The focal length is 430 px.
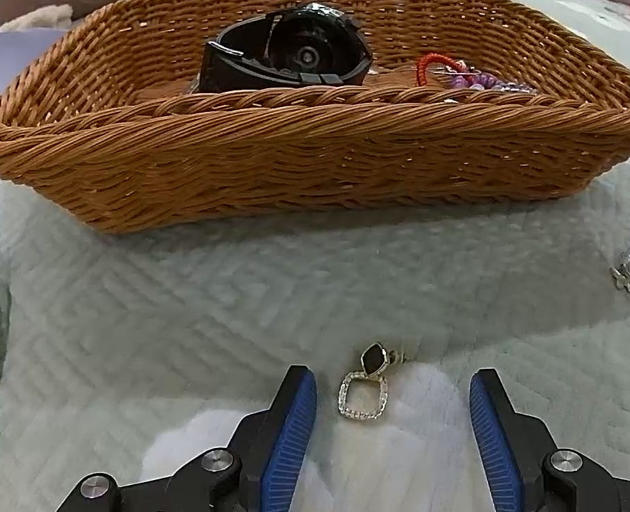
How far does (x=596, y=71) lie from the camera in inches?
7.02

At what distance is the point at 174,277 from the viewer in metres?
0.154

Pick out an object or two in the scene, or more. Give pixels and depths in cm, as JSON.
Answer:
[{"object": "pendant", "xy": [366, 391], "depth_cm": 12.3}, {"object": "bed", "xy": [196, 292], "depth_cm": 14.9}]

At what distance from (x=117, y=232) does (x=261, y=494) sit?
0.413ft

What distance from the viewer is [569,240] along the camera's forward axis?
16.6 centimetres

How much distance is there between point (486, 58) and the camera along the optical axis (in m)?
0.258

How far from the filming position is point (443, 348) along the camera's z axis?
0.132 metres

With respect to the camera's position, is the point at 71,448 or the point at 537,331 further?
the point at 537,331

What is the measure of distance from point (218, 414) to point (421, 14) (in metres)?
0.264

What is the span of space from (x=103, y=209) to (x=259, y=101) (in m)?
0.075

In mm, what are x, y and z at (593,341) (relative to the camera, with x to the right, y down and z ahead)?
(100, 31, 130)

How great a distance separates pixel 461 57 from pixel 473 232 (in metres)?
0.164

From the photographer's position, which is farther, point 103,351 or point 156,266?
point 156,266

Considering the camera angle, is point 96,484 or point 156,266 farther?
point 156,266

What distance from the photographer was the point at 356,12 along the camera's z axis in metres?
0.247

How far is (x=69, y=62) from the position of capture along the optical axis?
0.559 feet

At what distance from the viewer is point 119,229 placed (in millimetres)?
160

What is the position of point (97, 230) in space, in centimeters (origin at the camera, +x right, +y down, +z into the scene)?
(-9.6, -1.1, 17.1)
